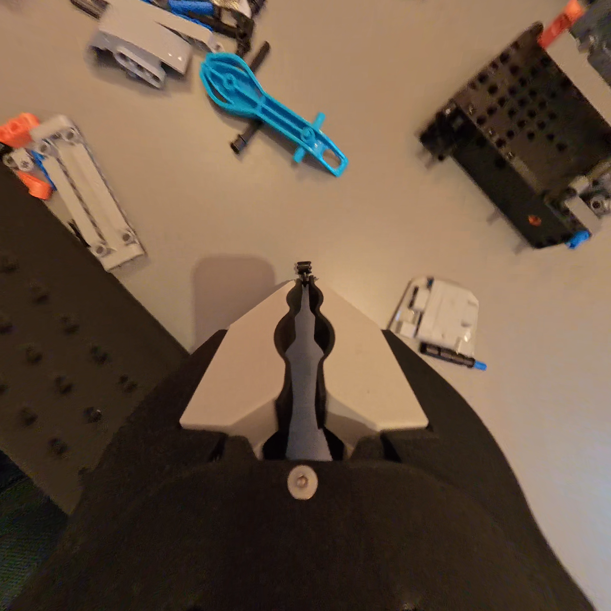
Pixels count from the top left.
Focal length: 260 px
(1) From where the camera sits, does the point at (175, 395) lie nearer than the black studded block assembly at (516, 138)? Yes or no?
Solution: yes
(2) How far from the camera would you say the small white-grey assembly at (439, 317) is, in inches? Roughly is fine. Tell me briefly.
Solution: The small white-grey assembly at (439, 317) lies at roughly 6 in from the camera.
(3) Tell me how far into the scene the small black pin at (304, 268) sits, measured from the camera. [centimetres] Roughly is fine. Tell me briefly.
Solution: The camera is separated from the small black pin at (304, 268) by 15 cm.
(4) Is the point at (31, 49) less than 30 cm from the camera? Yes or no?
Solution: yes
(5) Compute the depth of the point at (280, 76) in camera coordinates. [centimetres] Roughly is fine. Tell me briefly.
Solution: The point at (280, 76) sits 16 cm from the camera.
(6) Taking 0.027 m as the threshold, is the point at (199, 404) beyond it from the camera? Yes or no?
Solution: yes
